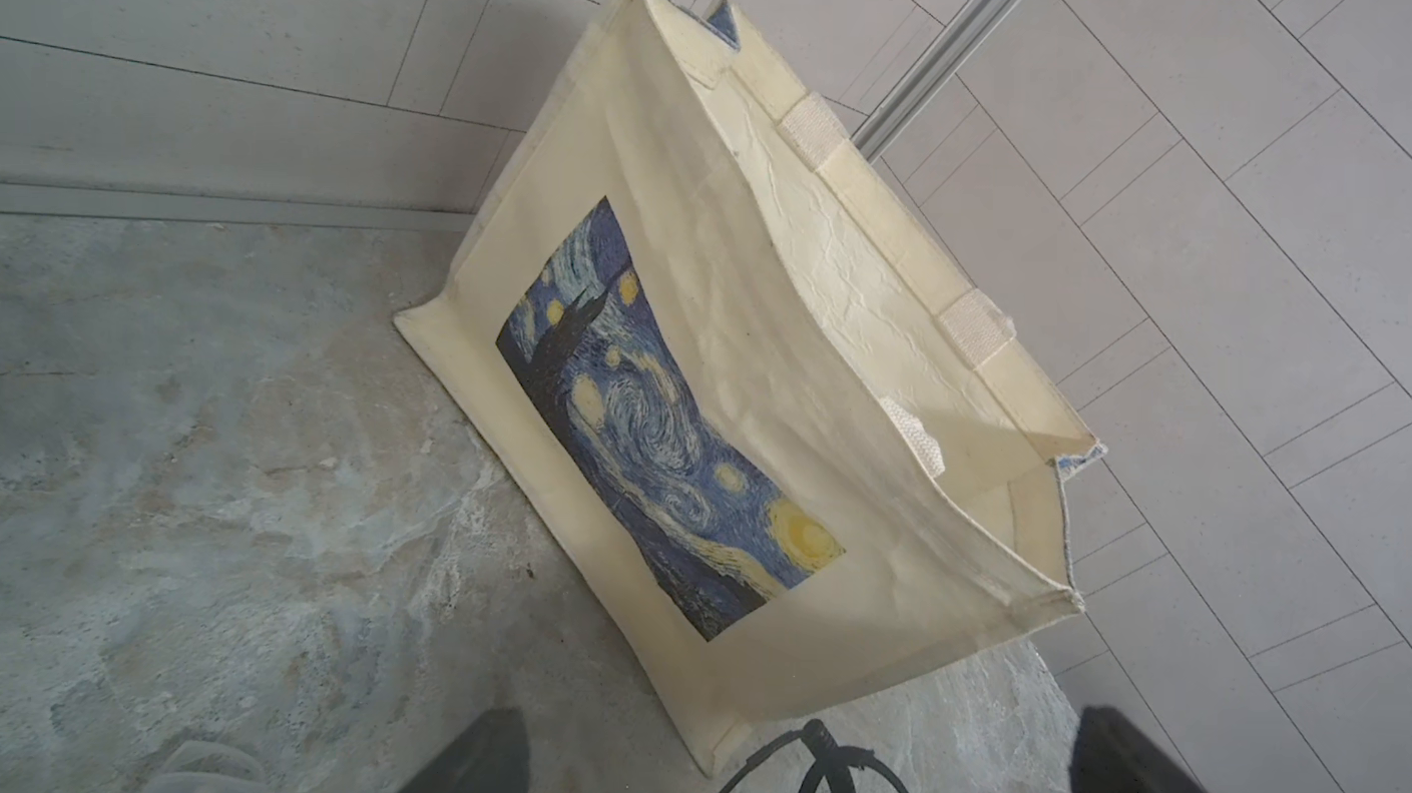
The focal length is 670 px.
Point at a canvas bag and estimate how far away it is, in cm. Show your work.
Pixel: (776, 424)
Endpoints: (549, 97), (941, 665)
Size in pixels = √((941 - 549)² + (665 - 97)²) = 690 px
Physical size ≈ 34.8 cm
Distance from the camera = focal length × physical size / size in pixels = 670 × 34.8 / 690 = 33.8 cm
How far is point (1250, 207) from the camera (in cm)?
66.1
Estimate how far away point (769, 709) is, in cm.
41.6
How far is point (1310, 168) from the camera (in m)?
0.63
